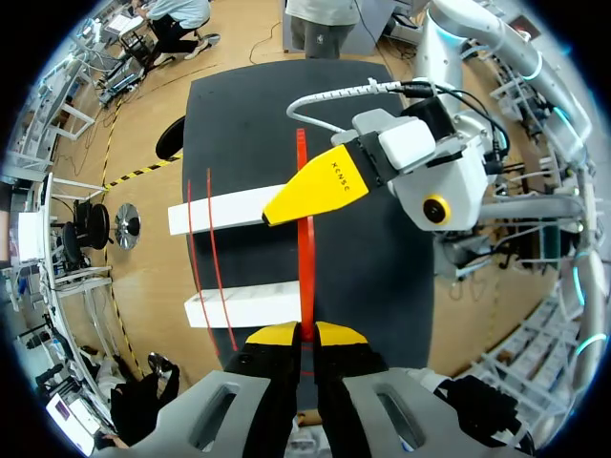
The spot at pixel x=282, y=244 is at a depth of 19 inches.
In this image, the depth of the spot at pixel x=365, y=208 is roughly 20 inches.
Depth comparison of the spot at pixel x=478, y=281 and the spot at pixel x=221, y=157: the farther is the spot at pixel x=478, y=281.
